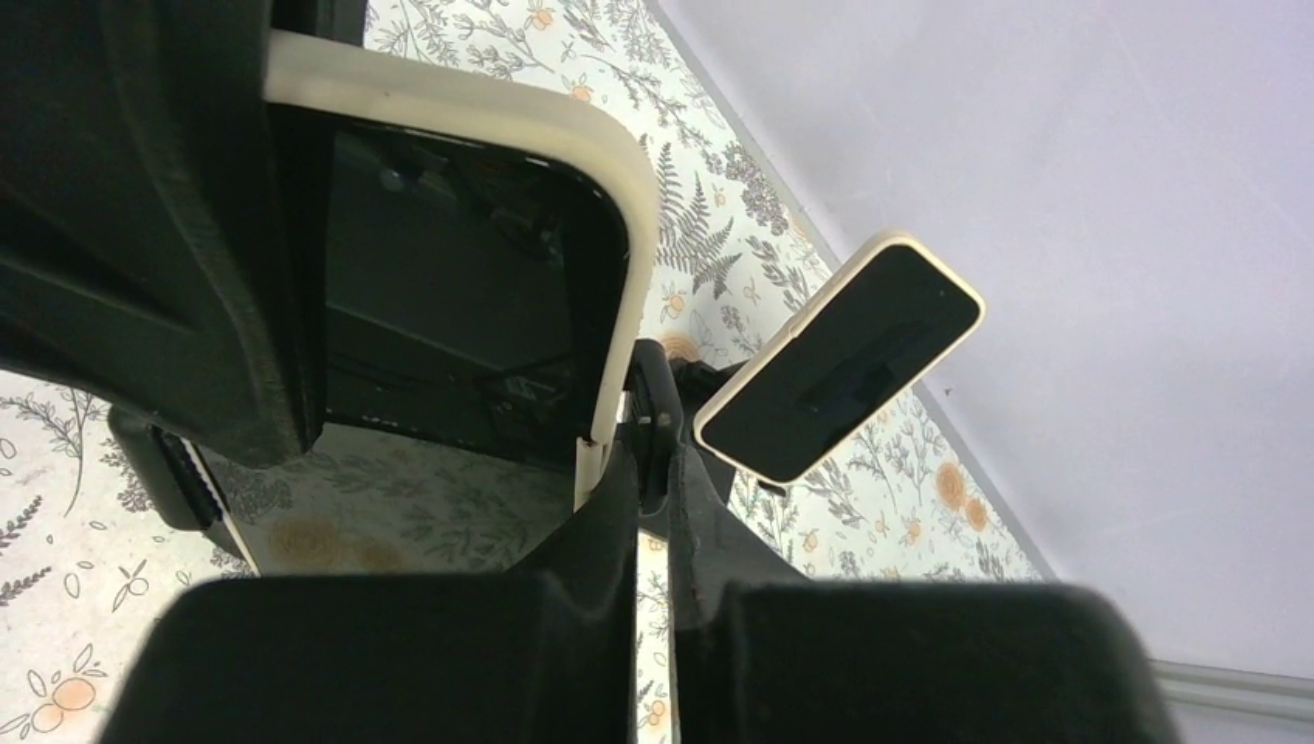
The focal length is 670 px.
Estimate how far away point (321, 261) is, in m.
0.092
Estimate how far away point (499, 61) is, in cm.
42.4
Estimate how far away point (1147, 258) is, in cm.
43.8
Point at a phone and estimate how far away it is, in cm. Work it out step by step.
Position in the image: (891, 313)
Edge pixels: (739, 467), (942, 264)
Size in pixels = sqrt((942 - 739)^2 + (467 - 264)^2) = 287 px
Real size: about 14.8 cm
Distance = focal length * real size / size in pixels = 670 * 14.8 / 287 = 34.6 cm
